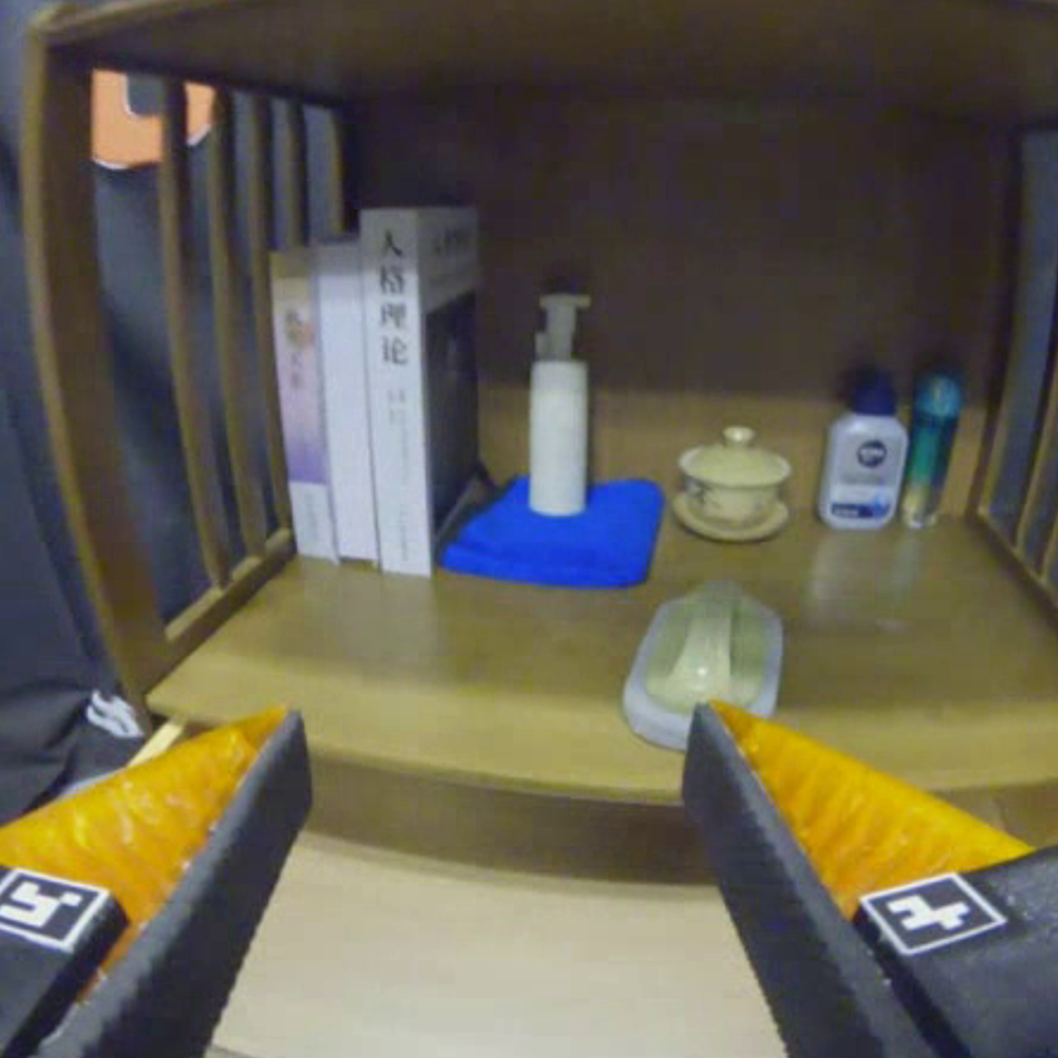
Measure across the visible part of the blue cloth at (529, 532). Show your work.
Real size ≈ 14.1 cm
Endpoints: (457, 532), (657, 532)
Size in the image = 657 − 457 = 200 px
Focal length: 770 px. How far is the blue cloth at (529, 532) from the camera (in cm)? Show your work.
Depth = focal length × real size / size in the image = 770 × 14.1 / 200 = 54.3 cm
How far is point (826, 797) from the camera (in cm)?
10.4
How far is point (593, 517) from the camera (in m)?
0.569
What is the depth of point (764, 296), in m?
0.560
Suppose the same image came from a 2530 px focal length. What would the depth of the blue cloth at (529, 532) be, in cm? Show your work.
Depth = focal length × real size / size in the image = 2530 × 14.1 / 200 = 178.4 cm
